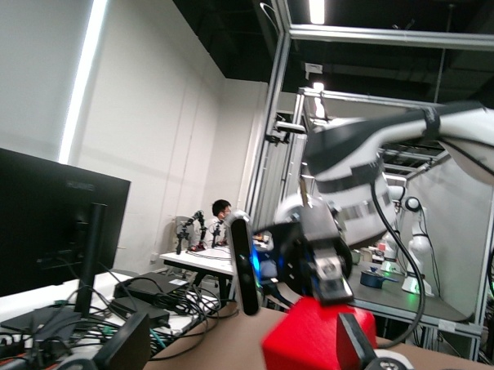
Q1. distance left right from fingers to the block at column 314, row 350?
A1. 45 millimeters to the right, more or less.

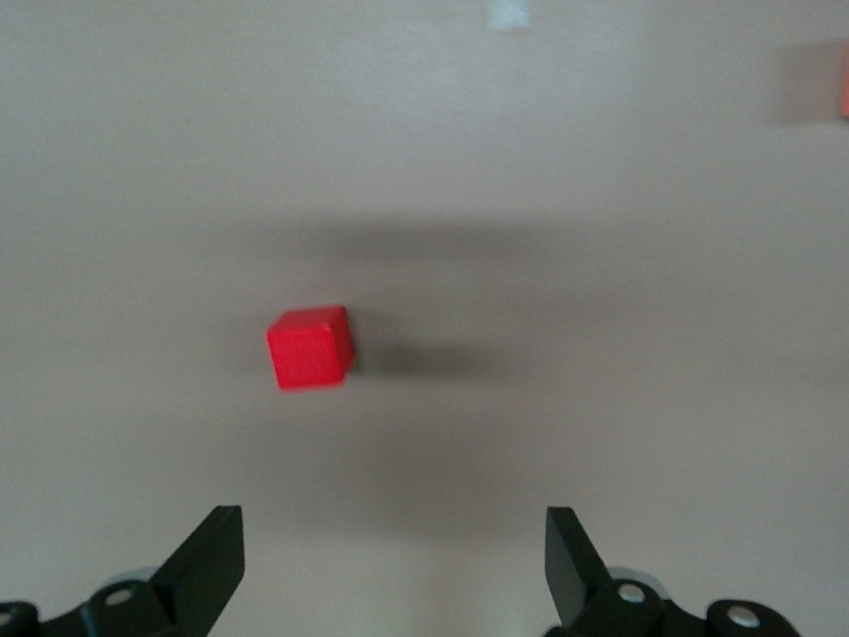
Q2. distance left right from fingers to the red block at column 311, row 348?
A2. 73 millimeters to the left, more or less.

